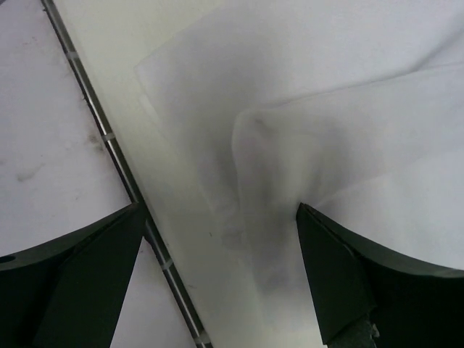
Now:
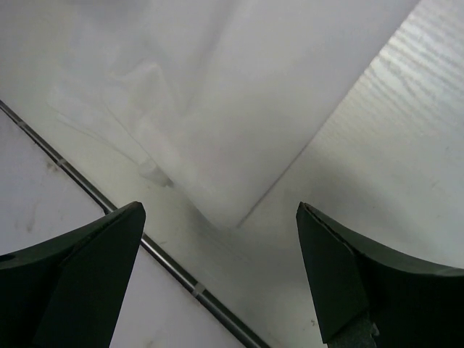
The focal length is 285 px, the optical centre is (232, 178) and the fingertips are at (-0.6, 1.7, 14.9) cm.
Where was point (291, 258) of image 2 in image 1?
out of view
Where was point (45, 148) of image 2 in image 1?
[94, 108]
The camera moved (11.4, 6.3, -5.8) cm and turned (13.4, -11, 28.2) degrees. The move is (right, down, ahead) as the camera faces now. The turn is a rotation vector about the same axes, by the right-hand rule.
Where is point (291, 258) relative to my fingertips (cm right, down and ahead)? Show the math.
Same point in image 1: out of view, so can't triangulate
Depth by eye ≈ 19.4 cm
Right of the camera = (x - centre x) * depth / focal length = (291 - 232) * 19.4 / 285 = 4.0 cm
Down from the camera = (y - centre y) * depth / focal length = (258 - 178) * 19.4 / 285 = 5.4 cm
Offset = (right, down, depth) - fingertips = (4.0, 5.4, 19.4) - (-0.6, 1.7, 14.9) = (4.6, 3.7, 4.5) cm
Between the fingers? no
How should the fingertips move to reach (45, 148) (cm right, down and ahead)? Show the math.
Same point in image 1: (94, 108)
Lens distortion: small
With the camera's turn undone = (94, 108) rotated by (-13.4, 11, -28.2) degrees = (156, 231)
Parallax in x = 156 - 45 = 111 px
Pixels from centre = 156 - 232 = -76 px
Depth = (focal length * move right - pixels from centre * move ahead) / parallax = (285 * 11.4 - (-76) * (-5.8)) / 111 = (3249 - 440.8) / 111 = 2808.2 / 111 = 25.3 cm
Right of the camera ≈ -16.8 cm
Down from the camera ≈ -2.7 cm
Offset = (right, down, depth) - fingertips = (-16.8, -2.7, 25.3) - (-0.6, 1.7, 14.9) = (-16.2, -4.4, 10.4) cm
Between the fingers? no
